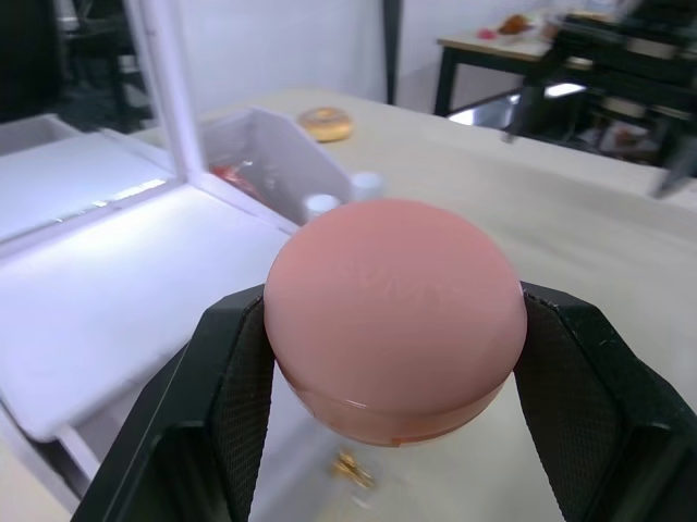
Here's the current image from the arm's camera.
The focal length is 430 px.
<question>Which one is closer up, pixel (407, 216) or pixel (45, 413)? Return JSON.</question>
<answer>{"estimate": "pixel (407, 216)"}</answer>
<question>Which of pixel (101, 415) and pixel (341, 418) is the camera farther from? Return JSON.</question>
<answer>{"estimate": "pixel (101, 415)"}</answer>
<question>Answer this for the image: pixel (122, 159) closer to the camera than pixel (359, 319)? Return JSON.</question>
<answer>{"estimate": false}</answer>
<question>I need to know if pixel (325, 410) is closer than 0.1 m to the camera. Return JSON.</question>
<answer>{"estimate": true}</answer>
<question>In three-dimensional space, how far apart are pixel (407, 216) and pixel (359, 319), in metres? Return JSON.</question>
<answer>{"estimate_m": 0.028}</answer>
